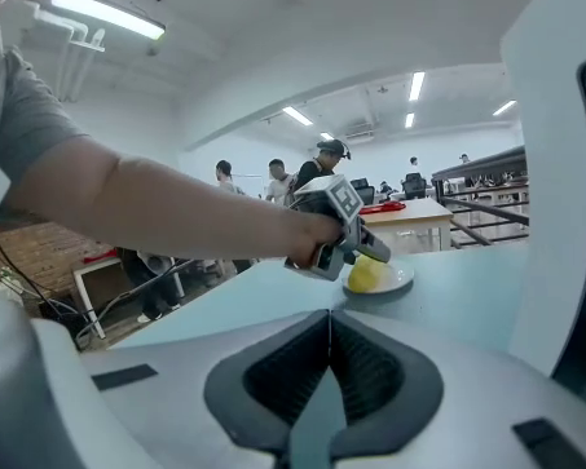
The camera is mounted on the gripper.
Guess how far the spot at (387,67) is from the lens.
Around 1.327 m

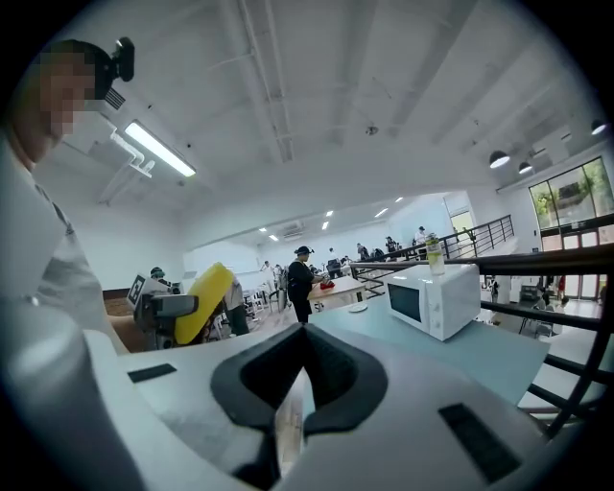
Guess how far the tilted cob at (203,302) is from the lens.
Around 0.173 m

